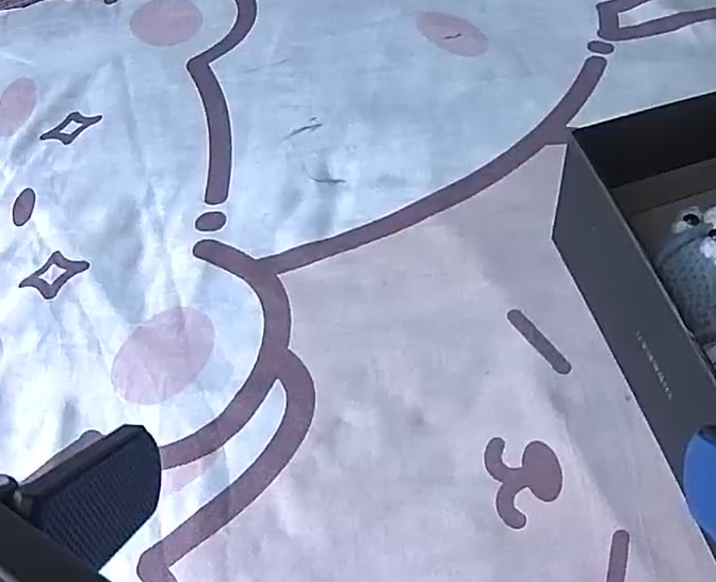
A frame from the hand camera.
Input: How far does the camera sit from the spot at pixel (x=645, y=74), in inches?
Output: Close to 15.5 inches.
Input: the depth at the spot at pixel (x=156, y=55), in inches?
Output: 17.5 inches or so.
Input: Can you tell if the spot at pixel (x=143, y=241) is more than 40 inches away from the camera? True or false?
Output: False.
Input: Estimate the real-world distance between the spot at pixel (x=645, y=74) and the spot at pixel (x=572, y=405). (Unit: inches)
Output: Estimated: 7.8 inches.
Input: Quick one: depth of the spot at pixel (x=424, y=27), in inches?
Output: The depth is 17.0 inches.
